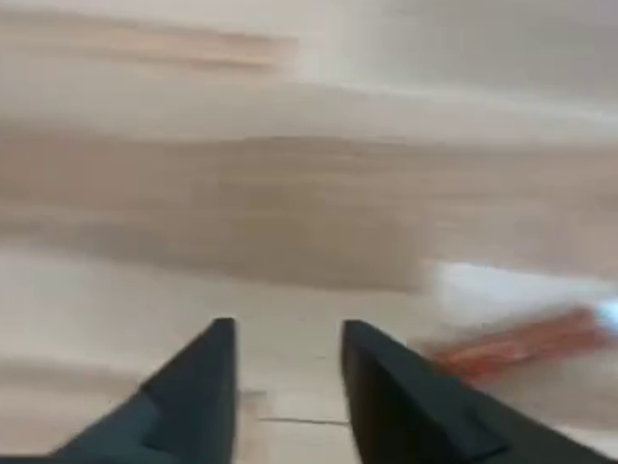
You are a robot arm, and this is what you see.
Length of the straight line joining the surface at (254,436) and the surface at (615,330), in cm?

11

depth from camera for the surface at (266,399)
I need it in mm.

161

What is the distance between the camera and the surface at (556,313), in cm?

17

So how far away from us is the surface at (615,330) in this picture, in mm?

168

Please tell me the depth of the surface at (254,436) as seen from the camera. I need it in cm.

16

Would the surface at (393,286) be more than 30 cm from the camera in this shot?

no

